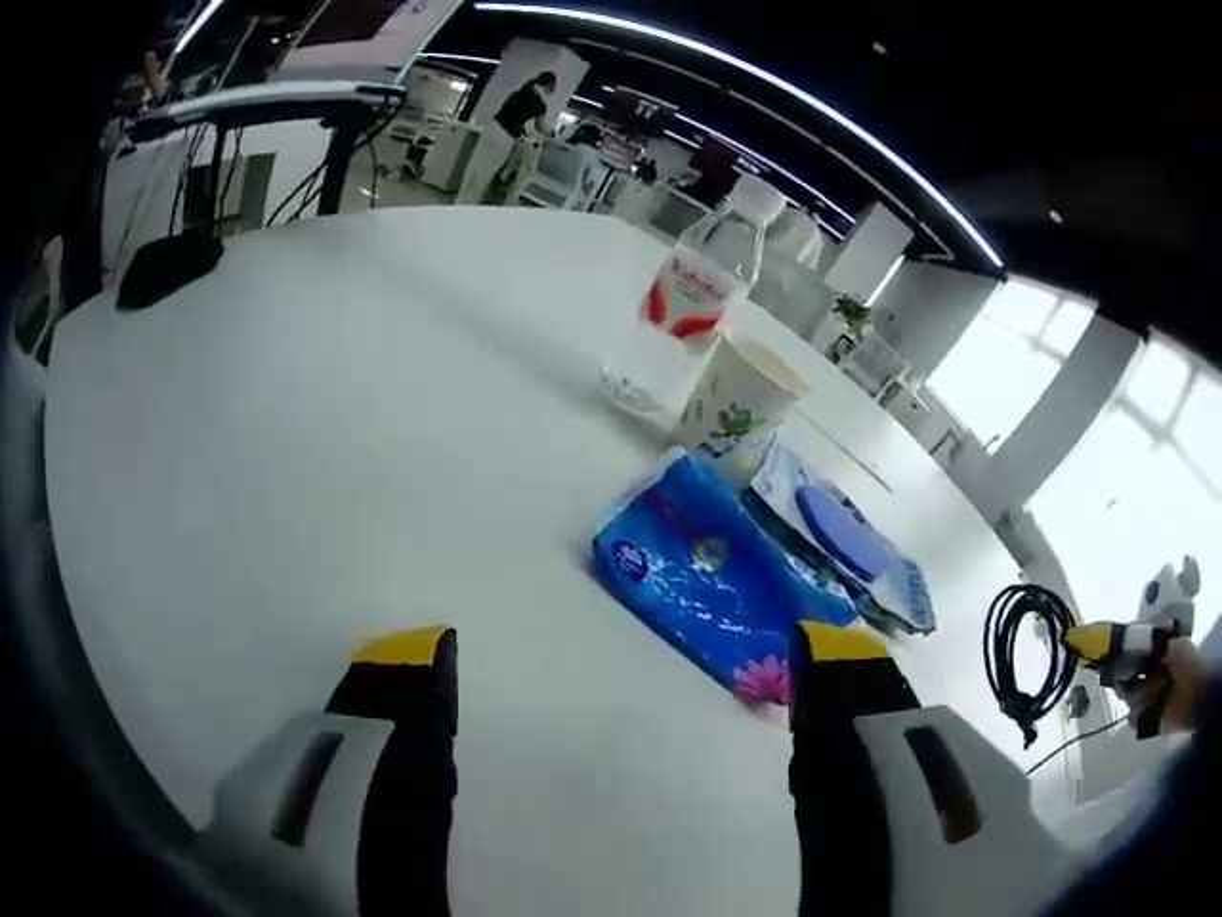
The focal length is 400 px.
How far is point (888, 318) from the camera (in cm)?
470.3
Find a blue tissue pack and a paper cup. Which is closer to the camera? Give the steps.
Blue tissue pack: pixel (684, 558), depth ≈ 18.7 cm
Paper cup: pixel (745, 392), depth ≈ 22.8 cm
Comparison: 18.7 < 22.8
Closer: blue tissue pack
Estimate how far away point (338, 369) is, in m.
0.175
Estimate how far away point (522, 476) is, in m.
0.191
